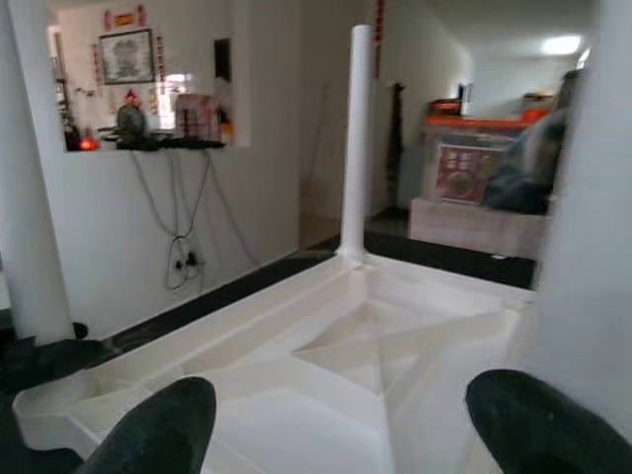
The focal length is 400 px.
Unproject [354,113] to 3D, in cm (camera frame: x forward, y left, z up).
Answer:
(55.5, -5.4, 17.2)

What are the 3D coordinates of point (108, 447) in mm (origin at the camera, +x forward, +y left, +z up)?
(73, 38, -39)

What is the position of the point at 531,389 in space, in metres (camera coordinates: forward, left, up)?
(0.086, -0.047, -0.033)

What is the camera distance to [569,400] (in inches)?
3.17

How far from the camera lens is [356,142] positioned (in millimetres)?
561

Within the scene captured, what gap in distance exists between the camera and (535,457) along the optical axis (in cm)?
7.9

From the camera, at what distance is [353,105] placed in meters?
0.555

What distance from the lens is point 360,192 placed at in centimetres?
56.7

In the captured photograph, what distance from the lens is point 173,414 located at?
3.21 inches

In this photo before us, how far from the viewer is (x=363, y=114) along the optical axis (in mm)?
553

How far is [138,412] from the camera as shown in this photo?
8.0cm

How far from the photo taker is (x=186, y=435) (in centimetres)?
7.9
